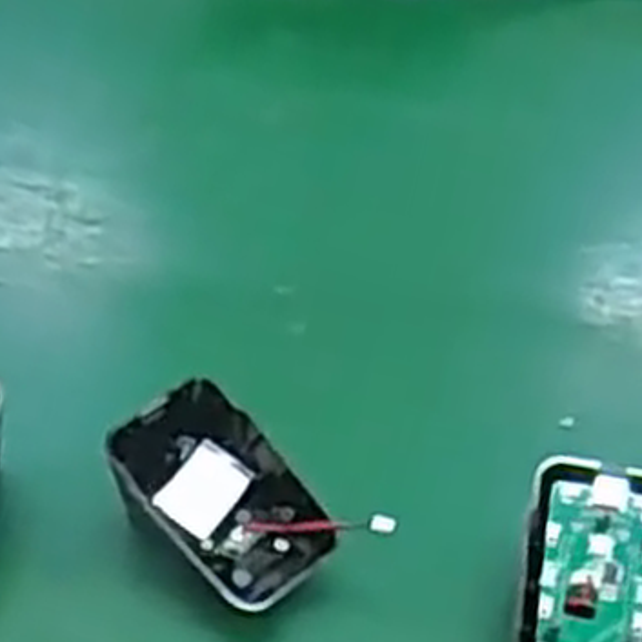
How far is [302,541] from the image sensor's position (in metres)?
0.43

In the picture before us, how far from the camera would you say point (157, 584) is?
1.456 ft

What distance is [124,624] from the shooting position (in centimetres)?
43.7

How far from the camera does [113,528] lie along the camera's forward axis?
456 millimetres

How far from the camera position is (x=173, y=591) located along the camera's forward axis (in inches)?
17.44

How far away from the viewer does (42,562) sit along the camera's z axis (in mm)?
451

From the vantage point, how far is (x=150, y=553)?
45.0cm

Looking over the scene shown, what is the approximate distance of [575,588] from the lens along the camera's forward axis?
411 mm

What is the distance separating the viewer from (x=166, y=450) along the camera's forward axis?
1.406 ft
